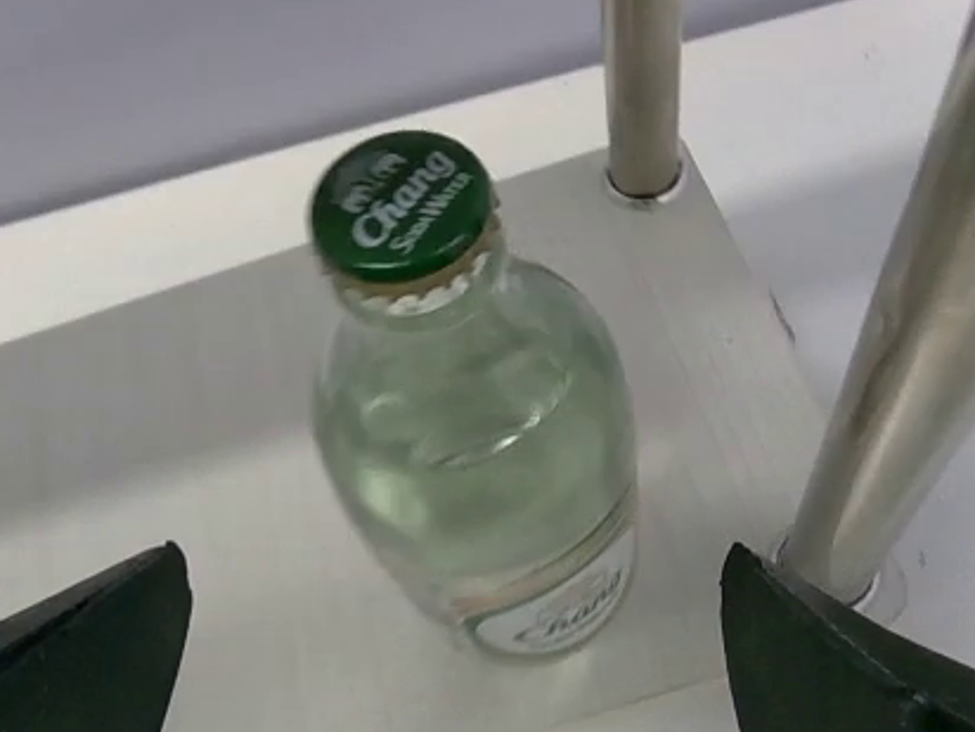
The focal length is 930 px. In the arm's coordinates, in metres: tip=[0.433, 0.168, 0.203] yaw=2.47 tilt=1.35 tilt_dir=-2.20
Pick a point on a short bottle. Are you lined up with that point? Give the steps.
Short bottle: pixel (472, 411)
Where the gripper would land if lowered vertically: (553, 729)
Error right in the picture ≈ 0.004 m
Error up in the picture ≈ 0.027 m
Picture right, in the arm's axes = (cos(yaw), sin(yaw)) = (cos(2.47), sin(2.47)) = (-0.783, 0.622)
Picture up, in the arm's axes = (-sin(yaw), cos(yaw)) = (-0.622, -0.783)
Move = error right × picture right + error up × picture up = 0.004 × (-0.783, 0.622) + 0.027 × (-0.622, -0.783) = (-0.020, -0.019) m
Target = tip + move = (0.433, 0.168) + (-0.020, -0.019) = (0.413, 0.149) m
Distance to move = √((-0.020)² + (-0.019)²) = 0.028 m
Lined up (within 0.02 m)? 0.028 ≥ 0.02, so no
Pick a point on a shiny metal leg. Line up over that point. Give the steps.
Shiny metal leg: pixel (644, 72)
Where the gripper would land if lowered vertically: (553, 729)
Error right in the picture ≈ 0.041 m
Error up in the picture ≈ 0.182 m
Picture right, in the arm's axes = (cos(yaw), sin(yaw)) = (cos(2.47), sin(2.47)) = (-0.783, 0.622)
Picture up, in the arm's axes = (-sin(yaw), cos(yaw)) = (-0.622, -0.783)
Move = error right × picture right + error up × picture up = 0.041 × (-0.783, 0.622) + 0.182 × (-0.622, -0.783) = (-0.145, -0.117) m
Target = tip + move = (0.433, 0.168) + (-0.145, -0.117) = (0.288, 0.051) m
Distance to move = √((-0.145)² + (-0.117)²) = 0.186 m
Lined up before moving (within 0.02 m)? 0.186 ≥ 0.02, so no
